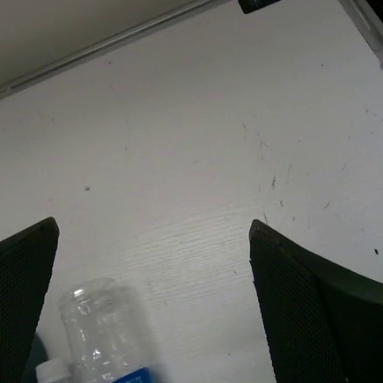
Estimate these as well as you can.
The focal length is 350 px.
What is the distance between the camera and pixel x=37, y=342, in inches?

15.1 in from the camera.

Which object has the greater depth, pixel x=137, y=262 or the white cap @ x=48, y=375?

It would be pixel x=137, y=262.

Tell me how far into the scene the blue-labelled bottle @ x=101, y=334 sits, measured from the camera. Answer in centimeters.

Maybe 37.4 cm.

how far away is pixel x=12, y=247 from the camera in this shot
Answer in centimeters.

The camera is 10.4 cm from pixel x=12, y=247.

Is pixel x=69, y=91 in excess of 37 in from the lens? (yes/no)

No

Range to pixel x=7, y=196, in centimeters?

Maybe 47.4 cm.

